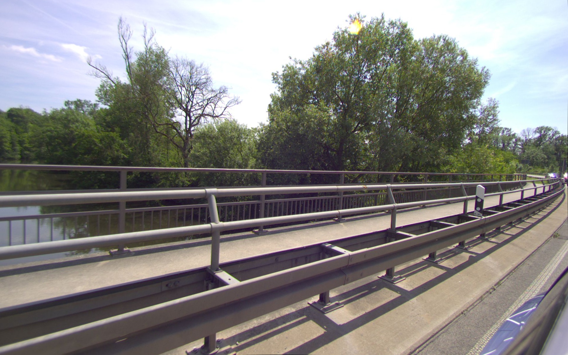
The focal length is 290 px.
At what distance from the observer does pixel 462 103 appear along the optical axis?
66.1 ft

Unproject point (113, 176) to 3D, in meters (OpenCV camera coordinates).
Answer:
(-34.29, 0.52, 60.23)

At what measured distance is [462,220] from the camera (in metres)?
5.67

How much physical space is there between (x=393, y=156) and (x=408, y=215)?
12.7 m

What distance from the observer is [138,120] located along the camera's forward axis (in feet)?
165

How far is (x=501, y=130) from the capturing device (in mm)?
18807

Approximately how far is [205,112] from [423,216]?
39373mm

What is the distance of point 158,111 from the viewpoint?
49435mm

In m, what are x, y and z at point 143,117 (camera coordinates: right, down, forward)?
(-20.19, -8.14, 43.45)

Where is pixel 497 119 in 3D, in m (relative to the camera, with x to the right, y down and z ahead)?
(13.62, -3.29, 18.42)

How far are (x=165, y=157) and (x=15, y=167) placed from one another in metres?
48.6

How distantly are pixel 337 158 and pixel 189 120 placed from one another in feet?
88.8

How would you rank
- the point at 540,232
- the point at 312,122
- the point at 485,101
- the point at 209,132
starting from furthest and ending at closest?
1. the point at 209,132
2. the point at 485,101
3. the point at 312,122
4. the point at 540,232

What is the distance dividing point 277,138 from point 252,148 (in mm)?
7267

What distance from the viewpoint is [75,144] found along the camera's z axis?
56.3 meters

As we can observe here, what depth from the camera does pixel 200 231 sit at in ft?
134

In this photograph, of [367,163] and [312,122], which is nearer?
[312,122]

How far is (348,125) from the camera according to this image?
66.4ft

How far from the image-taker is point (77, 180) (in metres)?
57.5

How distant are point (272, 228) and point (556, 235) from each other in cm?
2643

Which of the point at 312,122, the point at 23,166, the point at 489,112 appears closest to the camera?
the point at 23,166

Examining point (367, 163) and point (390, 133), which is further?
point (367, 163)
